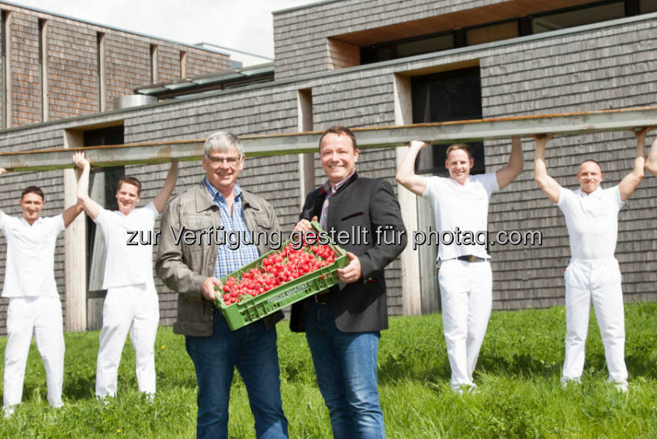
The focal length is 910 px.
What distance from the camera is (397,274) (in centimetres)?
1608

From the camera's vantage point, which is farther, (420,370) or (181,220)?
(420,370)

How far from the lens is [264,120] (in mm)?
17375

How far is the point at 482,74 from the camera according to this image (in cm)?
1500

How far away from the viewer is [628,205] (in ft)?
44.4

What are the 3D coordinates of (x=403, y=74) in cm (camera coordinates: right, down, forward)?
(134, -258, 1604)

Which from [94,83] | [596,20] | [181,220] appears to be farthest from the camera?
[94,83]

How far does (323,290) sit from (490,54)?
11357mm

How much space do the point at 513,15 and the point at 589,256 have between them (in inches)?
455

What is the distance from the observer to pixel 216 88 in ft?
76.9

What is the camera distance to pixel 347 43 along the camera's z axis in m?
19.1

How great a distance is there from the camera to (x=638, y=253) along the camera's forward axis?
529 inches

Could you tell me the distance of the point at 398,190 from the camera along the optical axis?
15545 mm

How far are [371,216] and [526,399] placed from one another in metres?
2.13

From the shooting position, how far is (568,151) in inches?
549

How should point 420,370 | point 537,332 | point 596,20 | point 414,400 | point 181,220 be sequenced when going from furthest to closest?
point 596,20 > point 537,332 > point 420,370 > point 414,400 > point 181,220

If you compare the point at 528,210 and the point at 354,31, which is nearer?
the point at 528,210

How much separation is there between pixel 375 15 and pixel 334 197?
14.0 m

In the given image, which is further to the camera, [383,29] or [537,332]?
[383,29]

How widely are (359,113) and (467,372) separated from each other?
974cm

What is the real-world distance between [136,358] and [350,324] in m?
4.12

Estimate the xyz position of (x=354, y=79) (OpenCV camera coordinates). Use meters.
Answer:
(0.48, -2.54, 16.37)

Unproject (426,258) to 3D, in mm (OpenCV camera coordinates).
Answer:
(1768, 697, 16398)
